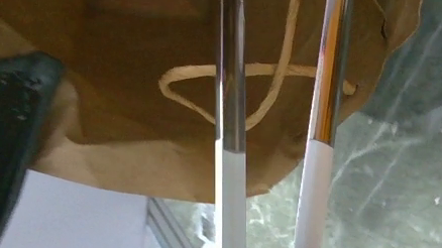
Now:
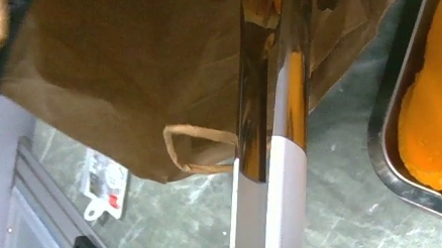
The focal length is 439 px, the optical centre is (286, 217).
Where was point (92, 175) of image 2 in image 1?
[203, 219]
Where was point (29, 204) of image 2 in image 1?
[159, 241]
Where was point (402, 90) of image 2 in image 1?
out of view
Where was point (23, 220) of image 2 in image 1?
out of view
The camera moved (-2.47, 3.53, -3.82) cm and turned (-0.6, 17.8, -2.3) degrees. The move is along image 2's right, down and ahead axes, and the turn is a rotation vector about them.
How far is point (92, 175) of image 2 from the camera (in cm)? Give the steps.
Match in image 1: (203, 219)
Lens distortion: small
With the camera's turn undone = (203, 219) rotated by (0.6, -17.8, 2.3) degrees = (48, 208)
Parallax in x = 48 - 92 = -44 px
Pixels from centre = 48 - 286 = -238 px
Depth = (focal length * move right - pixels from centre * move ahead) / parallax = (439 * (-2.47) - (-238) * (-3.82)) / (-44) = (-1084.33 - 909.16) / (-44) = -1993.49 / (-44) = 45.3 cm
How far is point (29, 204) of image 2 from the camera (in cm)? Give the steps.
Match in image 1: (159, 241)
Lens distortion: small
With the camera's turn undone = (159, 241) rotated by (0.6, -17.8, 2.3) degrees = (-10, 231)
Parallax in x = -10 - 29 = -39 px
Pixels from centre = -10 - 286 = -296 px
Depth = (focal length * move right - pixels from centre * move ahead) / parallax = (439 * (-2.47) - (-296) * (-3.82)) / (-39) = (-1084.33 - 1130.72) / (-39) = -2215.05 / (-39) = 56.8 cm
